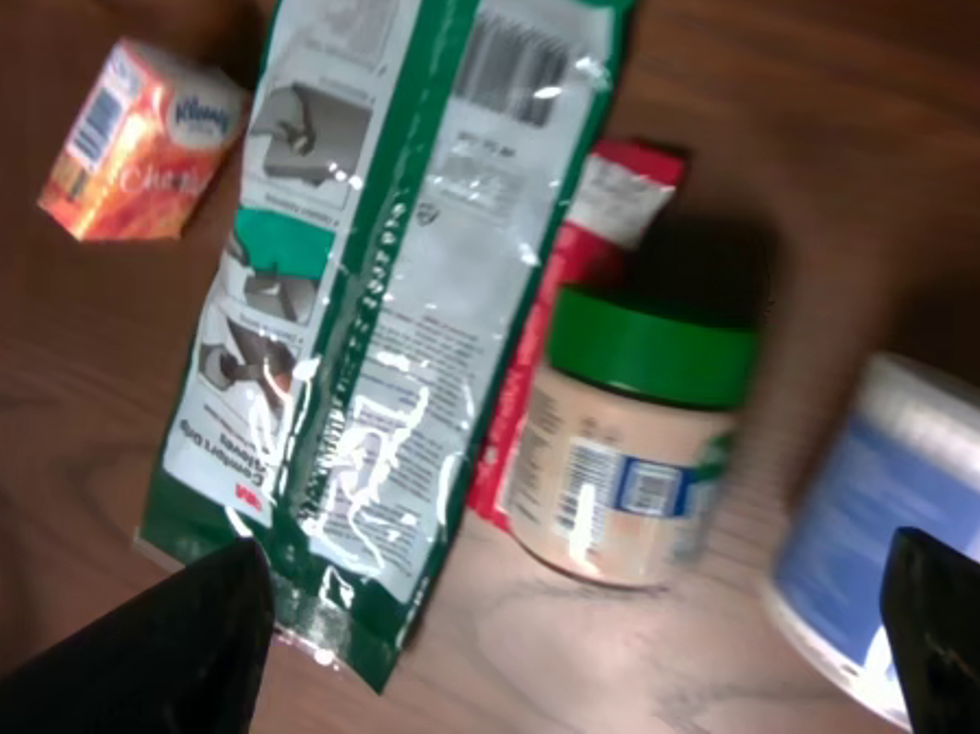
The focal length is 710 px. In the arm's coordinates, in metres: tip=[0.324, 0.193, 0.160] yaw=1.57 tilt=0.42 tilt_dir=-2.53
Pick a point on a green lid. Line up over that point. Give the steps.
Green lid: pixel (673, 361)
Going straight down, the gripper lands at: (663, 428)
Error right in the picture ≈ 0.002 m
Error up in the picture ≈ 0.019 m
Picture right, in the arm's axes = (cos(yaw), sin(yaw)) = (cos(1.57), sin(1.57)) = (0.001, 1.000)
Picture up, in the arm's axes = (-sin(yaw), cos(yaw)) = (-1.000, 0.001)
Move = error right × picture right + error up × picture up = 0.002 × (0.001, 1.000) + 0.019 × (-1.000, 0.001) = (-0.019, 0.002) m
Goal = tip + move = (0.324, 0.193) + (-0.019, 0.002) = (0.305, 0.195) m
Length of the move = √((-0.019)² + 0.002²) = 0.019 m
Lined up already (within 0.02 m)? 0.019 < 0.02, so yes
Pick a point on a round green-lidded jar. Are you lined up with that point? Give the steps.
Round green-lidded jar: pixel (640, 387)
Going straight down, the gripper lands at: (663, 428)
Error right in the picture ≈ -0.007 m
Error up in the picture ≈ 0.011 m
Picture right, in the arm's axes = (cos(yaw), sin(yaw)) = (cos(1.57), sin(1.57)) = (0.001, 1.000)
Picture up, in the arm's axes = (-sin(yaw), cos(yaw)) = (-1.000, 0.001)
Move = error right × picture right + error up × picture up = -0.007 × (0.001, 1.000) + 0.011 × (-1.000, 0.001) = (-0.011, -0.007) m
Goal = tip + move = (0.324, 0.193) + (-0.011, -0.007) = (0.313, 0.186) m
Length of the move = √((-0.011)² + (-0.007)²) = 0.013 m
Lined up (within 0.02 m)? 0.013 < 0.02, so yes
